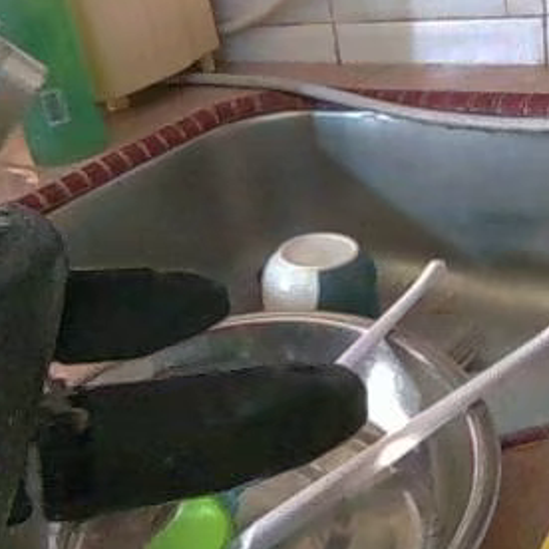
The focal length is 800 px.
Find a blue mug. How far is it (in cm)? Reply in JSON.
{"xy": [323, 269], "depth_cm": 50.6}
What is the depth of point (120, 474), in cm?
15.9
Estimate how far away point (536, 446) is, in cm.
23.8
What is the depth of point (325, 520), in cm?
20.7
